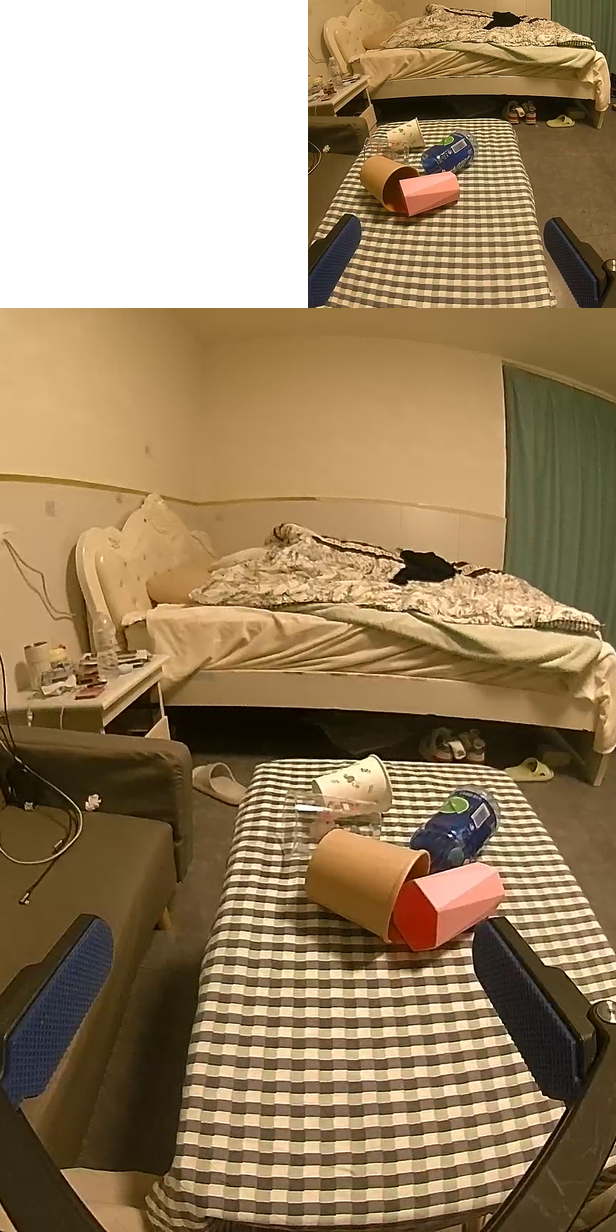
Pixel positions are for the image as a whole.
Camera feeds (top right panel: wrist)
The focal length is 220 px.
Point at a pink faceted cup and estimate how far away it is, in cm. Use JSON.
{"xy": [430, 192], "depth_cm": 35.0}
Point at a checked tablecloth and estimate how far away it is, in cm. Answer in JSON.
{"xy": [439, 271], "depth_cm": 28.4}
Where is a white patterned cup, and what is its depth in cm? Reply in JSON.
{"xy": [407, 133], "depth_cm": 49.6}
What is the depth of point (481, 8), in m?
2.348
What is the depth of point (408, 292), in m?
0.256
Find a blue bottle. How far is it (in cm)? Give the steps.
Position in the image: (450, 152)
Opposite edges: (424, 171), (475, 139)
Size in pixels = sqrt((475 - 424)^2 + (171 - 139)^2) = 60 px
Physical size: about 12.3 cm
Distance from the camera = focal length * physical size / size in pixels = 220 * 12.3 / 60 = 45.1 cm
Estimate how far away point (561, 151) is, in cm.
130.1
